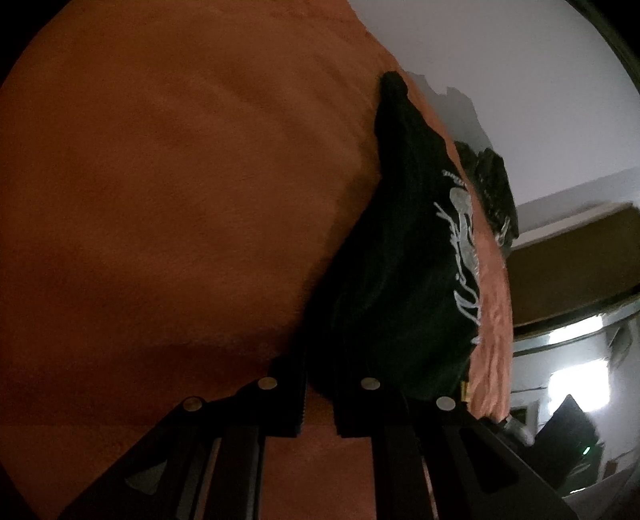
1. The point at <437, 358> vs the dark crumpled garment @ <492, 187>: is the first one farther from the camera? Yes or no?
no
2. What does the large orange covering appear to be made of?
Soft fabric
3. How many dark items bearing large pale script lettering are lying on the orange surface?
There is one such item.
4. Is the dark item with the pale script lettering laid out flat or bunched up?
The dark item is bunched up.
